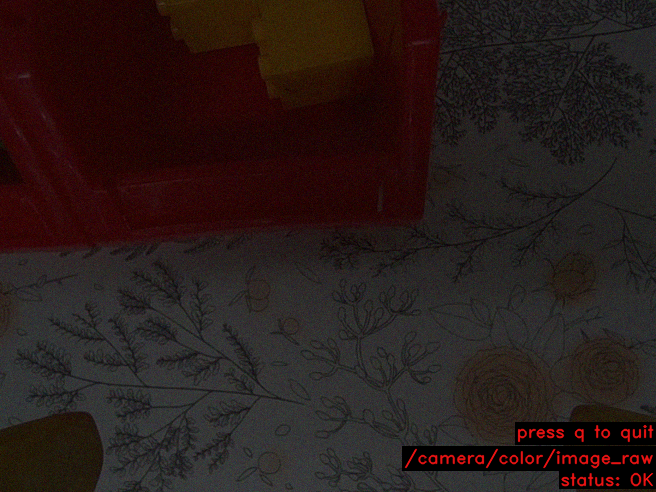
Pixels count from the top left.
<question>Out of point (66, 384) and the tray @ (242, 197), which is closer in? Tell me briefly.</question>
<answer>That would be the tray @ (242, 197).</answer>
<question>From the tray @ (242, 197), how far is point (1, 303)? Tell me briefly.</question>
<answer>Somewhere around 12.5 centimetres.</answer>
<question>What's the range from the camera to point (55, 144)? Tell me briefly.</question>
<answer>The camera is 14.2 centimetres from point (55, 144).</answer>
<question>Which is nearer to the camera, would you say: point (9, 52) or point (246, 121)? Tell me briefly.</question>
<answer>That's point (9, 52).</answer>
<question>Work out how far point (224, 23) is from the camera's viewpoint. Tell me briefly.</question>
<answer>Point (224, 23) sits about 19.3 centimetres away.</answer>
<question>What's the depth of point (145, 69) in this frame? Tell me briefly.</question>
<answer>20.3 centimetres or so.</answer>
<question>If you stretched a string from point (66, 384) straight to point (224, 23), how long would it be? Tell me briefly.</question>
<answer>approx 16.3 centimetres</answer>
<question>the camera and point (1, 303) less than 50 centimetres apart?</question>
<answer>yes</answer>
